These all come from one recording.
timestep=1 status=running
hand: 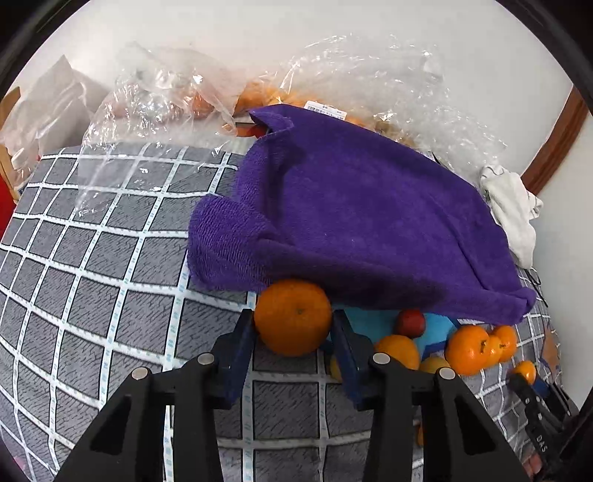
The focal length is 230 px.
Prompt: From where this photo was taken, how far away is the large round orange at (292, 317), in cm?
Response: About 10.1 centimetres

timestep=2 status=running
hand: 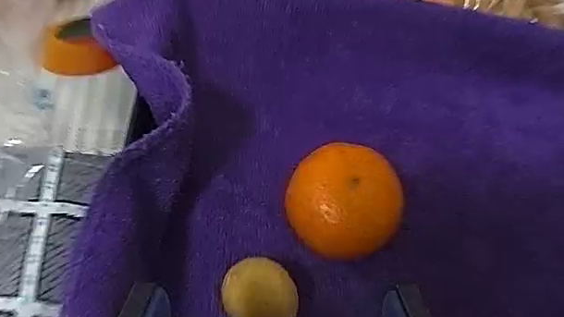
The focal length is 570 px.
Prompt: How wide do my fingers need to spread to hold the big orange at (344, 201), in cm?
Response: About 4.1 centimetres

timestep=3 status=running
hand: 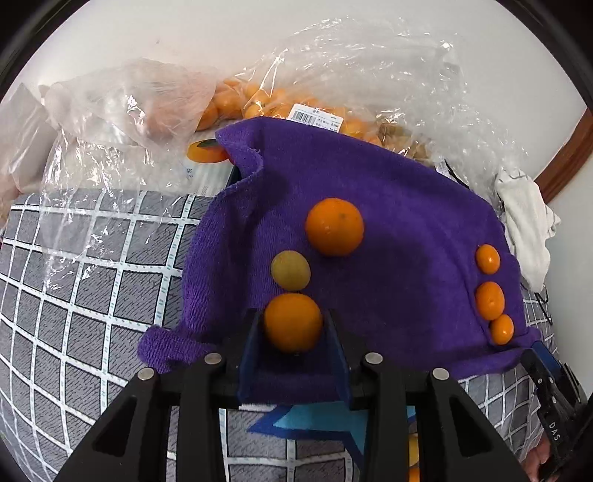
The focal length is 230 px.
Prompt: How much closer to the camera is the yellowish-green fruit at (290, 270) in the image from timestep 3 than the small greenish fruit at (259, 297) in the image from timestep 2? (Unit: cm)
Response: 4.1 centimetres

